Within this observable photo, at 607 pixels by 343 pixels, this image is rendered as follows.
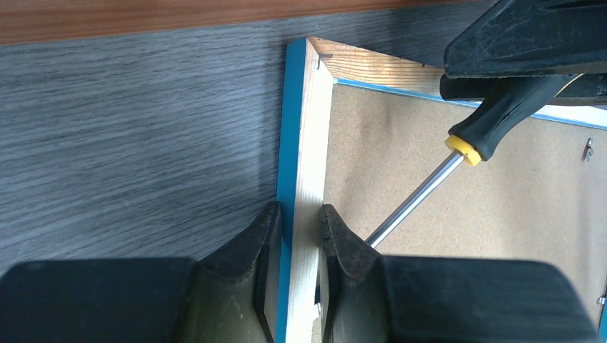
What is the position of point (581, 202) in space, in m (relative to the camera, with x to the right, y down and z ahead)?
(0.263, 0.027, 0.289)

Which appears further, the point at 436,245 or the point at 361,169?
the point at 436,245

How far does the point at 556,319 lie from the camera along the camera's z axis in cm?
3.0

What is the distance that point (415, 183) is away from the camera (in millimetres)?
183

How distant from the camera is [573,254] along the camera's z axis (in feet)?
0.974

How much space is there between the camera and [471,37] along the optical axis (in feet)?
0.393

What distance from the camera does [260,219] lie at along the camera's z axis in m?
0.118

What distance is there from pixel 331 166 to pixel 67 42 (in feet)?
0.377

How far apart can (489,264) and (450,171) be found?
0.111 m

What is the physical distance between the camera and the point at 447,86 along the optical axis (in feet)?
0.501

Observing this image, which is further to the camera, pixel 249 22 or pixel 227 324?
pixel 249 22

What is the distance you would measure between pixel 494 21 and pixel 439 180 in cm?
6.5

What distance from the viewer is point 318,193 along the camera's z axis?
0.140m

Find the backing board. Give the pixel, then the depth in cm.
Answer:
(465, 229), 21.2 cm

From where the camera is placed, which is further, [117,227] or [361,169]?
[361,169]

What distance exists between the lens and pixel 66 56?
0.107m

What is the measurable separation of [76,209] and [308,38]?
113 millimetres

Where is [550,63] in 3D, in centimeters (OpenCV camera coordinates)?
(8.7, -3.9, 10.7)
